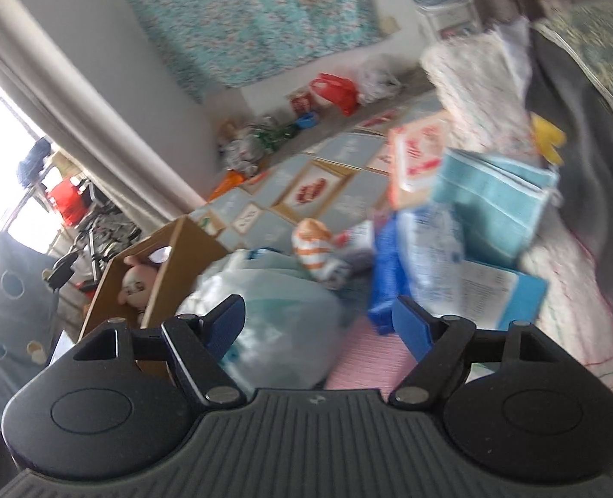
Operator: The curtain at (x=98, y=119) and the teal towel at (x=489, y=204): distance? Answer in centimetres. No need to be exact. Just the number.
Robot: 173
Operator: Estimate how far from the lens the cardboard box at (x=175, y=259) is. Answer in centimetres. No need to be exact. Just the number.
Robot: 45
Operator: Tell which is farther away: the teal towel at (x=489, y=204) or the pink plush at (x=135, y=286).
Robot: pink plush
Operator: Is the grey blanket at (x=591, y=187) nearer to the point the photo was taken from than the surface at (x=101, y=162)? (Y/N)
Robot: Y
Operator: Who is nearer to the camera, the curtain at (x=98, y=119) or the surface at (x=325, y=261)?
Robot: surface at (x=325, y=261)
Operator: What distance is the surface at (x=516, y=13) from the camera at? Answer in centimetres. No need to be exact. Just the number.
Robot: 95
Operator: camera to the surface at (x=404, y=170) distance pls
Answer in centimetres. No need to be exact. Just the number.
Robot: 36
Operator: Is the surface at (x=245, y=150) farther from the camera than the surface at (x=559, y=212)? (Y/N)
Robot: Y
